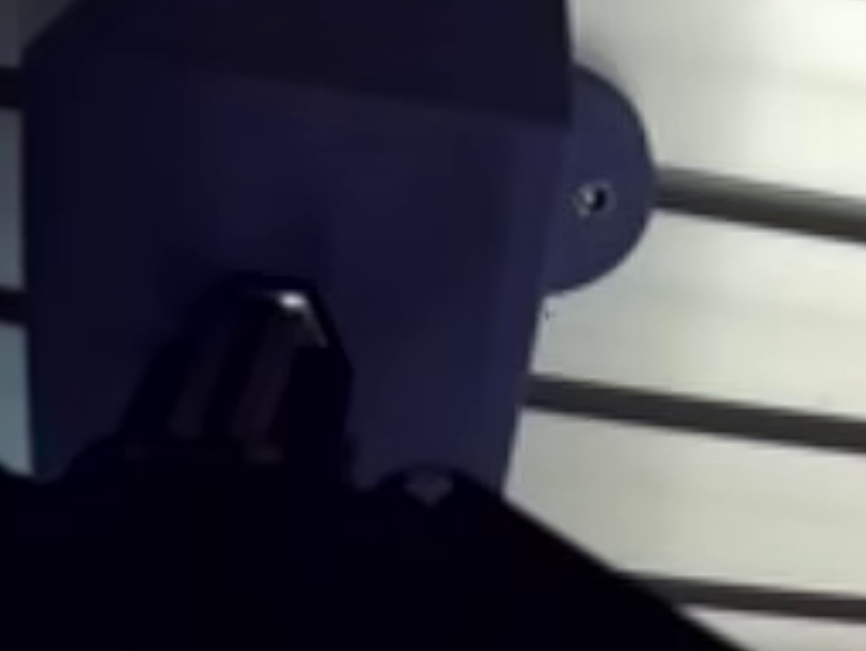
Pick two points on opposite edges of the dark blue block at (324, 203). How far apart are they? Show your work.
Physical size ≈ 7.4 cm
Edge pixels: (26, 199), (558, 207)
Size in pixels = √((558 - 26)² + (207 - 199)²) = 532 px
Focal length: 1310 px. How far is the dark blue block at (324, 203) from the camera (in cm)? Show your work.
Depth = focal length × physical size / size in pixels = 1310 × 7.4 / 532 = 18.2 cm
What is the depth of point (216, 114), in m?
0.169
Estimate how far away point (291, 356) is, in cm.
16.5
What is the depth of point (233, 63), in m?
0.172
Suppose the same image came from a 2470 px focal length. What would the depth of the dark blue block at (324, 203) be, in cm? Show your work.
Depth = focal length × physical size / size in pixels = 2470 × 7.4 / 532 = 34.4 cm
